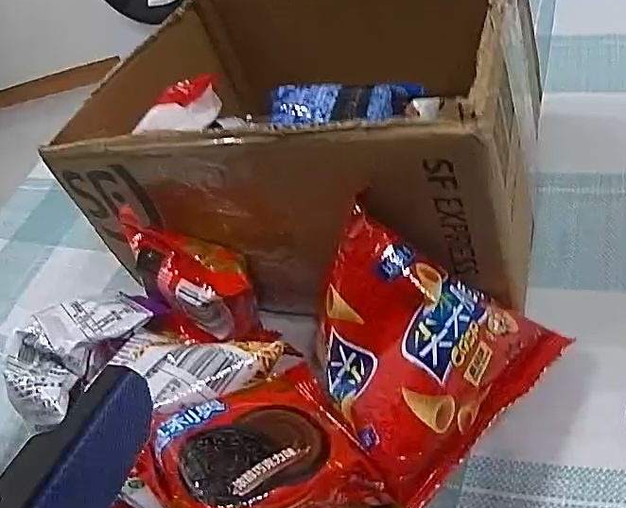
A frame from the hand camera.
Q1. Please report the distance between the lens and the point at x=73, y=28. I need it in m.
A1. approx. 1.862 m

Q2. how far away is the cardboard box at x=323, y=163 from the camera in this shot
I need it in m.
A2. approx. 0.176 m

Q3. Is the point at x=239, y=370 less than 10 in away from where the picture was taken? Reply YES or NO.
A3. YES

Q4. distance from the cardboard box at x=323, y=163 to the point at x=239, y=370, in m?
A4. approx. 0.076 m

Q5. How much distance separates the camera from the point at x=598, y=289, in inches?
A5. approx. 8.4 in

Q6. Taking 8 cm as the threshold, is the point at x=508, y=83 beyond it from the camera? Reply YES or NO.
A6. YES

